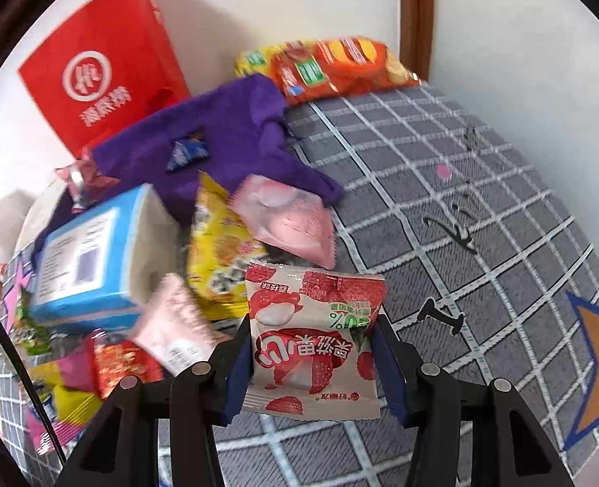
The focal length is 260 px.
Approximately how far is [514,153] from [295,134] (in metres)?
0.260

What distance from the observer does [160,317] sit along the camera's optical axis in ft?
0.436

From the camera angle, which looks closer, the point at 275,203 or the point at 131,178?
the point at 275,203

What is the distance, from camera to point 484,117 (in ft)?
1.134

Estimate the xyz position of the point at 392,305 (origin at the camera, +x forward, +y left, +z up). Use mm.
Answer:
(145, -57, -38)

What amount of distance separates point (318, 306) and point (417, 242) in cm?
10.0

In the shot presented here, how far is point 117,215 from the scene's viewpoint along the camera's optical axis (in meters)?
0.145

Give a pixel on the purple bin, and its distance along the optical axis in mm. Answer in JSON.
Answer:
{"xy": [228, 139], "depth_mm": 261}

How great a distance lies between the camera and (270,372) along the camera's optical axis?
94mm

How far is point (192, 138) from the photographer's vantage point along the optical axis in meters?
0.255

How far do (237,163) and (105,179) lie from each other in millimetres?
208

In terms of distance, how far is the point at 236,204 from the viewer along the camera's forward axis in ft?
0.481

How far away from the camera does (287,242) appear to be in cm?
15.5

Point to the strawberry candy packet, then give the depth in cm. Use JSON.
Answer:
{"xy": [313, 338], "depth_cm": 9.8}

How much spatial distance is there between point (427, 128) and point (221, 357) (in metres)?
0.287

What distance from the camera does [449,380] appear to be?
2.45 inches

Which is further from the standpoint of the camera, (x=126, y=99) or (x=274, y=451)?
(x=126, y=99)

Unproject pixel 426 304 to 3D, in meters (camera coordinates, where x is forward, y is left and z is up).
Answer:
(0.140, -0.079, -0.038)

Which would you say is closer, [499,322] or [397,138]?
[499,322]
